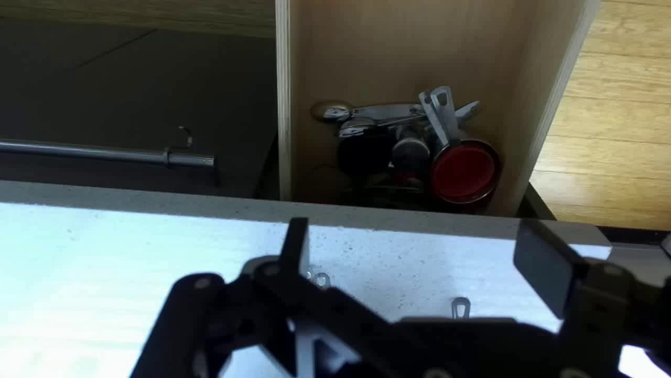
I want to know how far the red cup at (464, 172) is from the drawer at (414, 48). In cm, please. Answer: 15.4 cm.
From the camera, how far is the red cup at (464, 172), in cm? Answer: 45.6 cm.
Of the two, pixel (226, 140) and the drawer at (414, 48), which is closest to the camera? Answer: The drawer at (414, 48).
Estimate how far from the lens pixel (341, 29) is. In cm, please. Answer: 41.1 cm.
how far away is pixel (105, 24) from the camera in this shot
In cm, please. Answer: 116.4 cm.
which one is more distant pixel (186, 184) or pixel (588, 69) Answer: Pixel (588, 69).
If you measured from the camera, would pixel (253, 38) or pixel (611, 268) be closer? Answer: Pixel (611, 268).
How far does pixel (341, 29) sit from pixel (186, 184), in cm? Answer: 23.7 cm.
